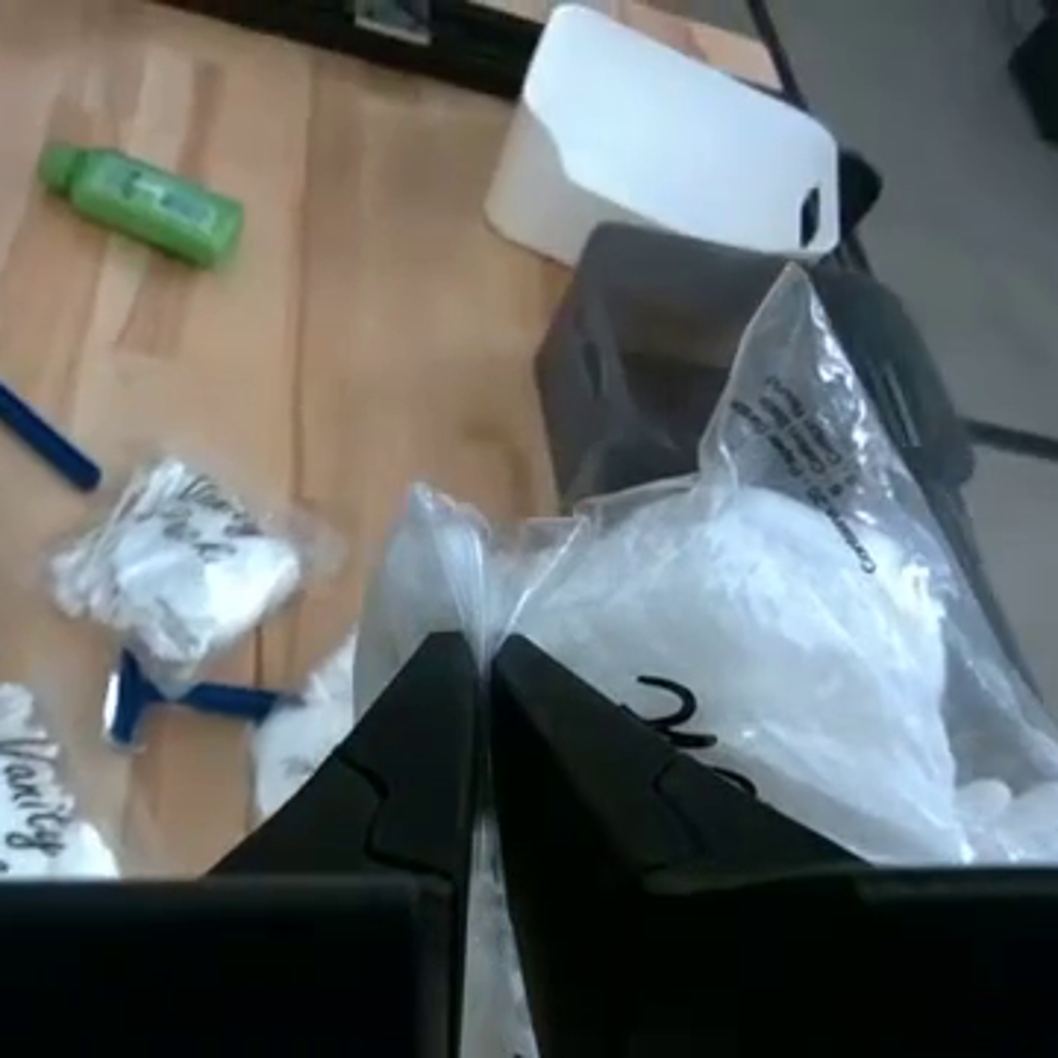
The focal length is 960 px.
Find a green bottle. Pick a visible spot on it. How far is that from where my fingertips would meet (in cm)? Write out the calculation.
Where the fingertips would meet: pixel (498, 688), depth ≈ 10.9 cm
Green bottle: pixel (124, 192), depth ≈ 46.3 cm
Forward = object depth − fingertip depth = 46.3 − 10.9 = 35.4 cm
Right of the fingertips ≈ -14.6 cm
Down from the fingertips ≈ -17.9 cm
Total distance = √(forward² + right² + down²) = √(35.4² + (-14.6)² + (-17.9)²) = 42.3 cm
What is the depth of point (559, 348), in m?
0.49
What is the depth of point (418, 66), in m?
0.63
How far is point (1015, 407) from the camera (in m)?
2.17
